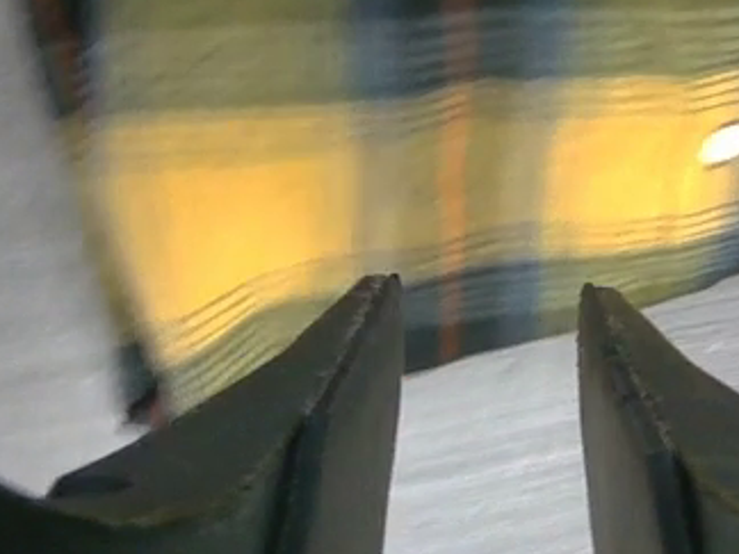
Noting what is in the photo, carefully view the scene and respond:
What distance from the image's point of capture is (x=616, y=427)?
92 millimetres

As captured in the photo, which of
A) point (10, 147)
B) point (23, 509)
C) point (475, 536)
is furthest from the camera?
point (475, 536)

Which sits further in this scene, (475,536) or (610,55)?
(475,536)

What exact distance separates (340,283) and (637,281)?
83 mm

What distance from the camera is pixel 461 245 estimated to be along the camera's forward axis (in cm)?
23.6

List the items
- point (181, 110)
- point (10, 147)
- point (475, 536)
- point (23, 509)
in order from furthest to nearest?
point (475, 536) > point (10, 147) > point (181, 110) > point (23, 509)

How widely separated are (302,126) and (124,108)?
36 millimetres

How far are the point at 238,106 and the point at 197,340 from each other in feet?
0.173

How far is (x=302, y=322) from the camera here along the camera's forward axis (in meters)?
0.234

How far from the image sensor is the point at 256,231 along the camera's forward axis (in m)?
0.218

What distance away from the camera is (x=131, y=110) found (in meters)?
0.209

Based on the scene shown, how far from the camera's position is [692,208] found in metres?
0.248

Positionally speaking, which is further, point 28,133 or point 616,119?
point 28,133

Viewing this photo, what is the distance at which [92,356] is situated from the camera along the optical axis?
27.0cm

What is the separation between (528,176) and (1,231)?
13.3 cm

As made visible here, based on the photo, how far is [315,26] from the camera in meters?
0.209

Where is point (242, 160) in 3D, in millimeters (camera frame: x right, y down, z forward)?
(-26, -25, 212)

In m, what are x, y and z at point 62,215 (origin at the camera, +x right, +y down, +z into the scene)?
(-0.077, -0.016, 0.262)

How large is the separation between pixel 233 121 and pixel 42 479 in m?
0.118

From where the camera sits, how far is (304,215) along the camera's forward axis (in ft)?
0.721

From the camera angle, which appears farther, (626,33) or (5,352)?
(5,352)

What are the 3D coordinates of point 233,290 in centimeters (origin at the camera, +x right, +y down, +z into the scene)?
(-2.9, 0.2, 22.3)

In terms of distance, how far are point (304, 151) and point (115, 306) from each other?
8.3cm
